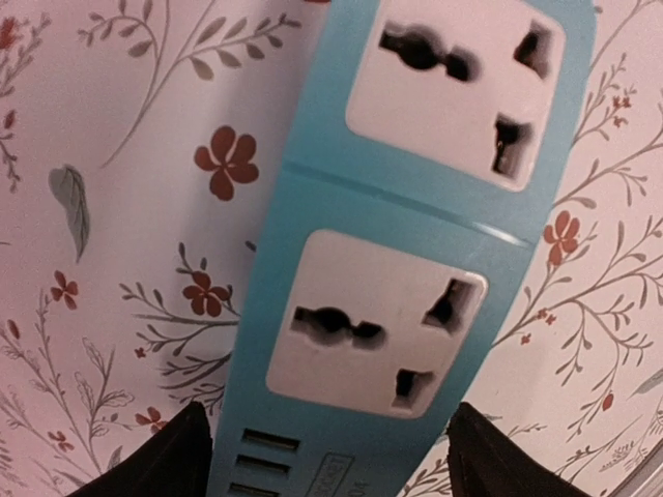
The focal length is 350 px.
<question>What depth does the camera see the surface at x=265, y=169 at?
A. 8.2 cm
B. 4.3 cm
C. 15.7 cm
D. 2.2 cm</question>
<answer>A</answer>
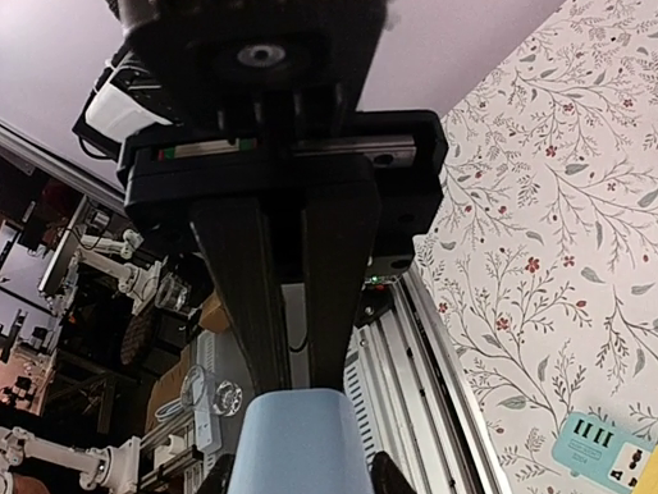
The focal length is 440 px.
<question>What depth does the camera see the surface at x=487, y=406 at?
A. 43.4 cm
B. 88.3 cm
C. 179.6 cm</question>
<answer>A</answer>
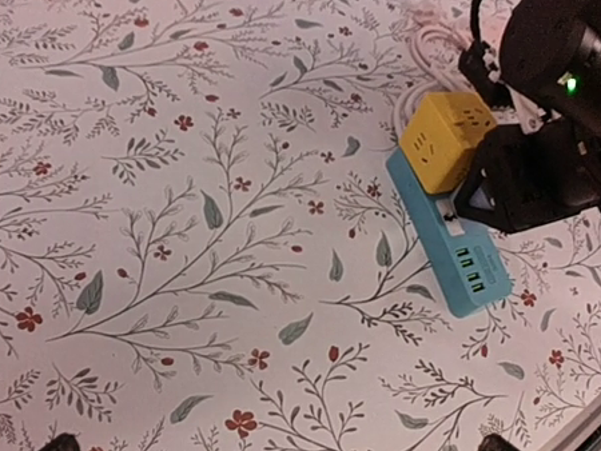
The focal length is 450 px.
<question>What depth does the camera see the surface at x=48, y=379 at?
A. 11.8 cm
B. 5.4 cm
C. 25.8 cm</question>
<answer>C</answer>
